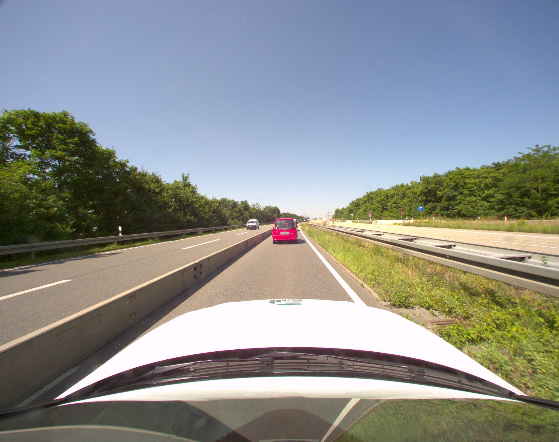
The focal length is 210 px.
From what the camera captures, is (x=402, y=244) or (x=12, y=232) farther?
(x=12, y=232)

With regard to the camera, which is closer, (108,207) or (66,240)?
(66,240)

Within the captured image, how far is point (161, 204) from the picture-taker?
2154 centimetres

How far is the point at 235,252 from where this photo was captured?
8673 mm

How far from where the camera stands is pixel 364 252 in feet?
21.9

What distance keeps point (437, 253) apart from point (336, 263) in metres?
3.58

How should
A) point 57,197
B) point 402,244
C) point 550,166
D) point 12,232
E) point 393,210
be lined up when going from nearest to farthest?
1. point 402,244
2. point 12,232
3. point 57,197
4. point 550,166
5. point 393,210

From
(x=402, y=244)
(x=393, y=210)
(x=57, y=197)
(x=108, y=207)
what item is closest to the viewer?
(x=402, y=244)

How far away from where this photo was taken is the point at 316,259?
789 cm

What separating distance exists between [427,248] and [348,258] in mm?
2695

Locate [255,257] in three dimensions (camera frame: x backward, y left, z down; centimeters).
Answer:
(-855, 115, 153)

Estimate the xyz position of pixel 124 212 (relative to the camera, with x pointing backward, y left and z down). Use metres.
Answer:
(-16.63, 12.65, -0.57)

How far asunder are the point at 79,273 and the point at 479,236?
16613 mm

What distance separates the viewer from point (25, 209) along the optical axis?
10.2 m

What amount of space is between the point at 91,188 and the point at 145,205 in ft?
14.4

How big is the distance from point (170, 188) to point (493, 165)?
5727 centimetres

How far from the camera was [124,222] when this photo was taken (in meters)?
16.7

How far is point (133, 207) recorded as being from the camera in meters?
18.1

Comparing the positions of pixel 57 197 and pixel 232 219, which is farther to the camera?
pixel 232 219

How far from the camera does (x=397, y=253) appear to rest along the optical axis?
21.3ft

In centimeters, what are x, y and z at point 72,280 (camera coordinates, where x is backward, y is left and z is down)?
(-562, 568, 159)

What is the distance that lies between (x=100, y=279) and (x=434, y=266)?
8439 millimetres

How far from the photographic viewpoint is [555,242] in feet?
25.4
